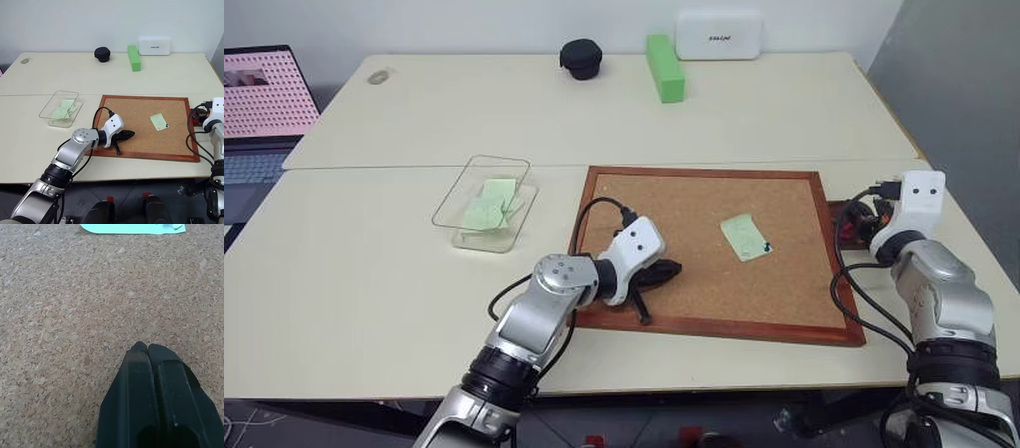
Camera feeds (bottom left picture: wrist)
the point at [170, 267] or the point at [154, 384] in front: the point at [154, 384]
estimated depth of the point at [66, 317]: 0.120 m
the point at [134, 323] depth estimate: 0.114 m
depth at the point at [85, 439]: 0.089 m
